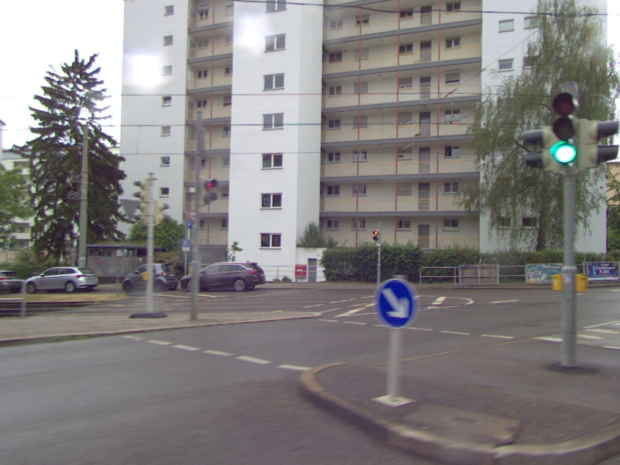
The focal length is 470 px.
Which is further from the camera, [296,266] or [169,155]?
[169,155]

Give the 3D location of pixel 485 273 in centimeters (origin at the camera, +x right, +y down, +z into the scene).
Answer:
(885, 202, 2435)

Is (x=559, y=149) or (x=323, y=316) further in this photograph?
(x=323, y=316)

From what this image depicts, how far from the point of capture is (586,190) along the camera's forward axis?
33.1m

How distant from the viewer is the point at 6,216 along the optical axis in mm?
21520

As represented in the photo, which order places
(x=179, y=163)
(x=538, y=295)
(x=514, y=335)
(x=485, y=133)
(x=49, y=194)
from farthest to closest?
1. (x=179, y=163)
2. (x=49, y=194)
3. (x=485, y=133)
4. (x=538, y=295)
5. (x=514, y=335)

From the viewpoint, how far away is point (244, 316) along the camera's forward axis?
31.8 feet

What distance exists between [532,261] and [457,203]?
1322cm

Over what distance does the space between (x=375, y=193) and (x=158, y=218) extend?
28762mm

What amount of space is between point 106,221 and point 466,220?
27.5 meters

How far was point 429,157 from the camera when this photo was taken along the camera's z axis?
37.8m

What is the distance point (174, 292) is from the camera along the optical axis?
62.0 feet

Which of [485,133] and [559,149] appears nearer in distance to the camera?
[559,149]

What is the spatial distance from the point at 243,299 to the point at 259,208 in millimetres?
18850

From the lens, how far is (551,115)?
5844mm

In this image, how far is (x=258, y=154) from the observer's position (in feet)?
110

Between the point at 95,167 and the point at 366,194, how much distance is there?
22.1m

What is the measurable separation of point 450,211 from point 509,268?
11558mm

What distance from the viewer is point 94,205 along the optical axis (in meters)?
34.2

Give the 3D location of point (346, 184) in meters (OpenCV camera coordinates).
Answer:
(2.99, -3.84, 39.66)

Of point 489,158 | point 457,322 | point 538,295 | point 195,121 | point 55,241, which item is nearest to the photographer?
point 457,322

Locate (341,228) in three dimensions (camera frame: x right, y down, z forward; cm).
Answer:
(259, -30, 3968)

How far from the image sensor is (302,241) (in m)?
32.4
